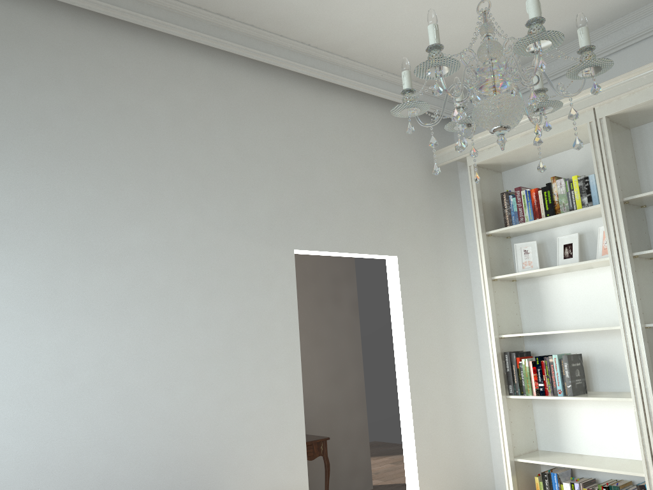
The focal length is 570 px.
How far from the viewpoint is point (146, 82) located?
10.2 feet

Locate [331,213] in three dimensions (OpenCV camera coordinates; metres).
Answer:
(0.03, -0.21, 3.76)

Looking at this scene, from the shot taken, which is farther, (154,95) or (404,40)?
(404,40)

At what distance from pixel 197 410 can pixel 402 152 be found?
7.98ft

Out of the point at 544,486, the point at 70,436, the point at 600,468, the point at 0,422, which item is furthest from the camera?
the point at 544,486

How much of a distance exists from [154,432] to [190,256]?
3.00ft

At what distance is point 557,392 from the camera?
3618mm

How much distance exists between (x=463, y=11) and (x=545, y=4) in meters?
0.50

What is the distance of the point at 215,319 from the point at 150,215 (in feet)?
2.15

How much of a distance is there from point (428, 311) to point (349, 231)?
0.89 meters

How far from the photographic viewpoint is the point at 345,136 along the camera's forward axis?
3973 mm

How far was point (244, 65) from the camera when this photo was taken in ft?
11.6

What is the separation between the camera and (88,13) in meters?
2.98

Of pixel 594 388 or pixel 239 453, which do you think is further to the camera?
pixel 594 388

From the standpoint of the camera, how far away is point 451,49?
12.7 feet

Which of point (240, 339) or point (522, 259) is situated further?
point (522, 259)

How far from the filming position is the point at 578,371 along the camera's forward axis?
3622 millimetres

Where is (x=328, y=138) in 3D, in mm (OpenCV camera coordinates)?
(15, -727, 3870)

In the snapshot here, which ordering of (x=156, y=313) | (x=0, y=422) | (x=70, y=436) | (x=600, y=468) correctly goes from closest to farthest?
(x=0, y=422), (x=70, y=436), (x=156, y=313), (x=600, y=468)

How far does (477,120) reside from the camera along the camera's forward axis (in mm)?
1669

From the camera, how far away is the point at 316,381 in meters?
5.40

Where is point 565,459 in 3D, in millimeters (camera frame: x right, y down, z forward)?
(1540, 1380, 3637)

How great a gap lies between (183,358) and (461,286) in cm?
237
